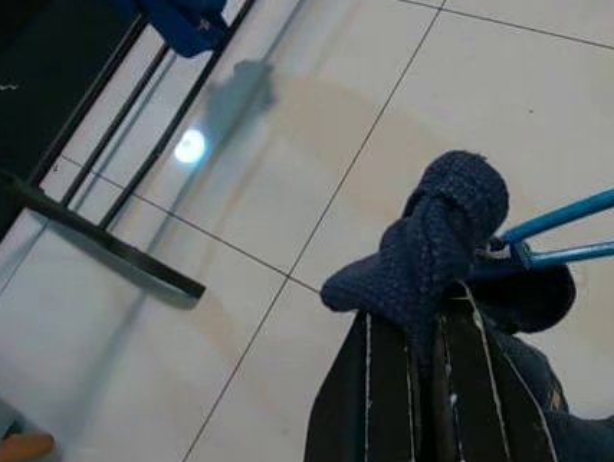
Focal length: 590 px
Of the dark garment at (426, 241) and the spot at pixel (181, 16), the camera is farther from the spot at pixel (181, 16).
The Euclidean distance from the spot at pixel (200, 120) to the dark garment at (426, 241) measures 115.5 cm.
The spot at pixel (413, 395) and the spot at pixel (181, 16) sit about 97.0 cm from each other.
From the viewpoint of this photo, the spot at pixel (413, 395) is 7.4 cm away.
